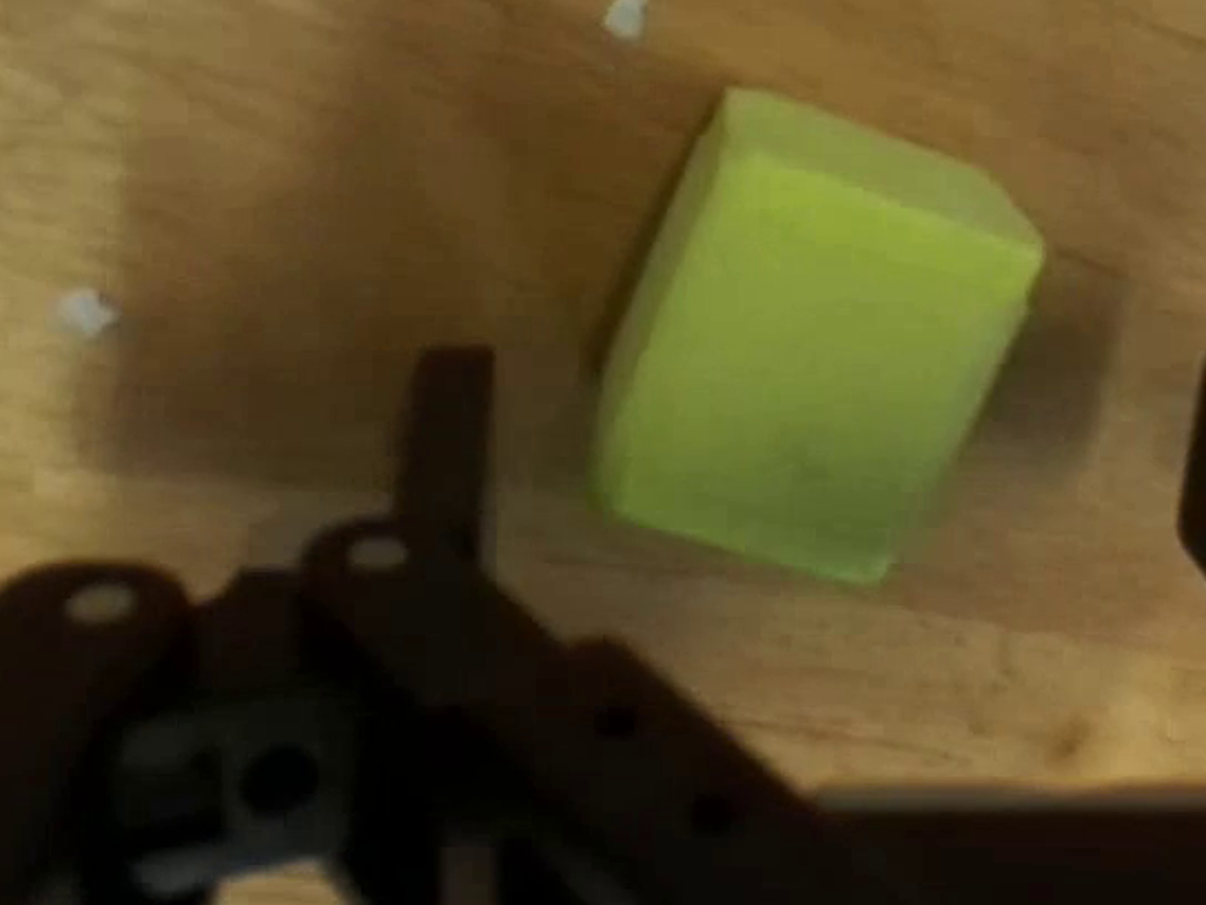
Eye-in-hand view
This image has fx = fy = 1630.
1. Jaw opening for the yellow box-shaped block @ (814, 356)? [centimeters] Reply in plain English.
From the image, the width of the yellow box-shaped block @ (814, 356) is estimated at 3.4 centimeters.
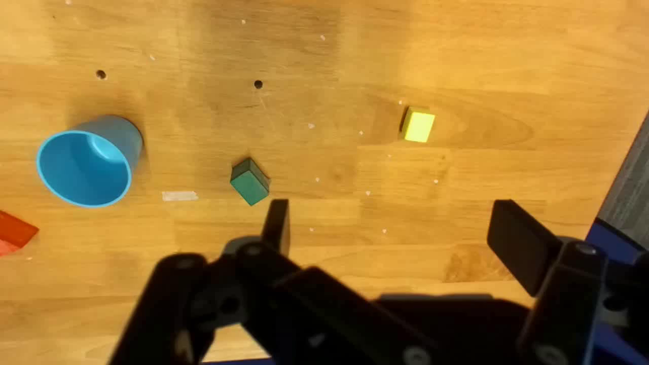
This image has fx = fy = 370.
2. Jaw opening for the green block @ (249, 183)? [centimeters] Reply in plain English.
From the image, the width of the green block @ (249, 183) is estimated at 5.2 centimeters.
